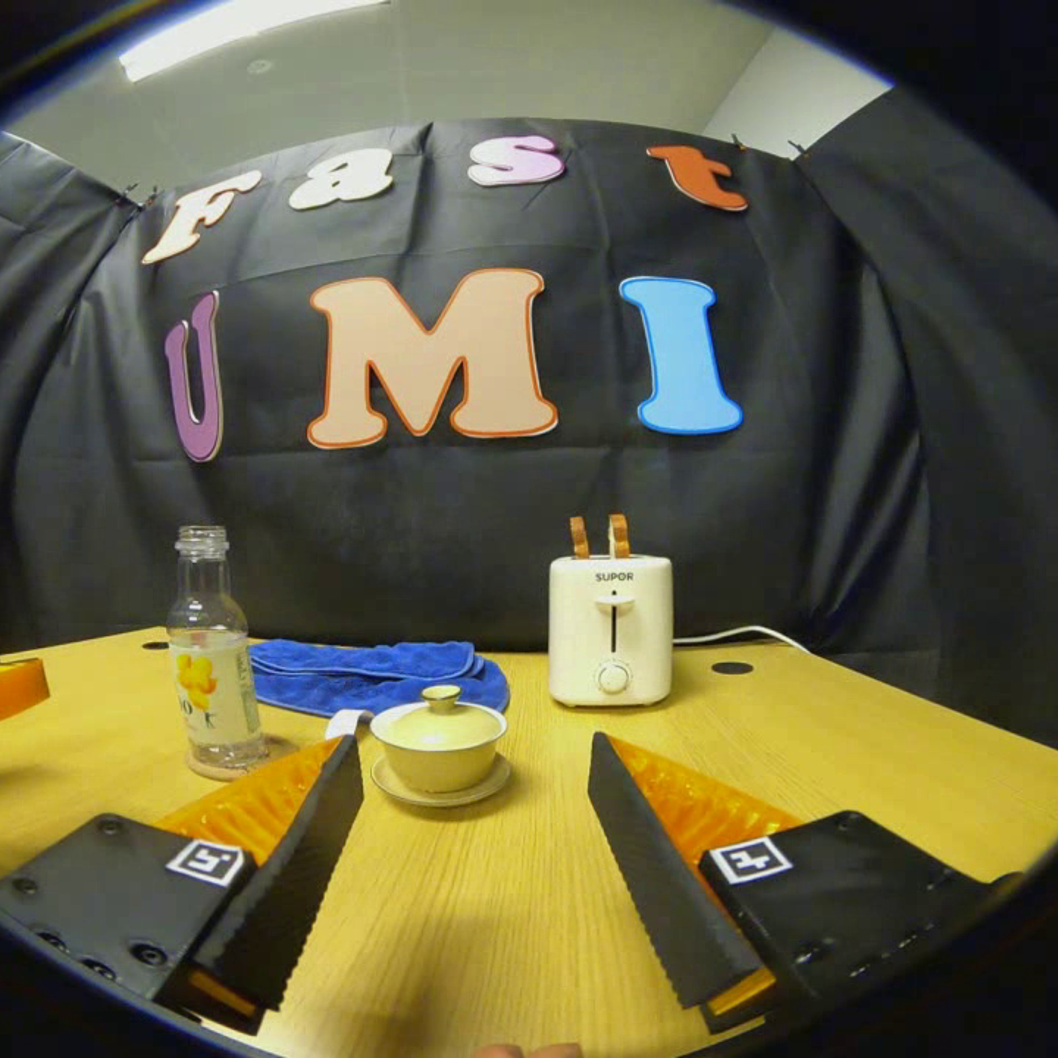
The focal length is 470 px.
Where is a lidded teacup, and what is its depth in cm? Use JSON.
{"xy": [440, 739], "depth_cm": 26.6}
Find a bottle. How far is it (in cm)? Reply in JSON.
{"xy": [215, 661], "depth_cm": 27.9}
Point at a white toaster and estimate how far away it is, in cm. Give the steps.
Position in the image: (612, 632)
Edges: (548, 612), (673, 612)
Span in the image = 673 − 548 = 125 px
Physical span ≈ 12.9 cm
Depth = focal length × physical span ÷ span in the image = 470 × 12.9 ÷ 125 = 48.5 cm
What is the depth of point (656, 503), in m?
0.659
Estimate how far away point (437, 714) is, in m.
0.288
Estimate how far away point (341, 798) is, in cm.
11.5
